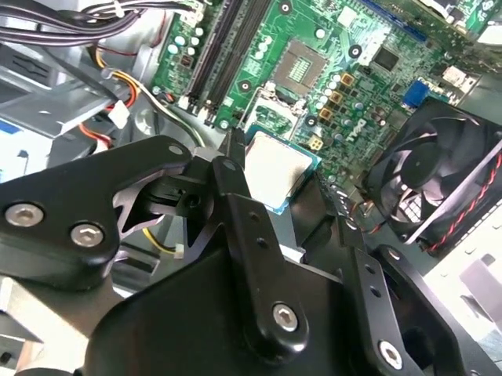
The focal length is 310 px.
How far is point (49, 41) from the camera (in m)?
0.206
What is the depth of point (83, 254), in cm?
6.0
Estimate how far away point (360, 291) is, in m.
0.082
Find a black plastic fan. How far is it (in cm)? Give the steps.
Location: (429, 176)
Endpoints: (397, 234), (483, 119)
Apparent size = √((483 − 397)² + (234 − 119)²) = 144 px
Physical size ≈ 9.3 cm
Depth = focal length × physical size ÷ apparent size = 310 × 9.3 ÷ 144 = 20.0 cm
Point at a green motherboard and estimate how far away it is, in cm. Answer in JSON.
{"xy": [323, 70], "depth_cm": 29.1}
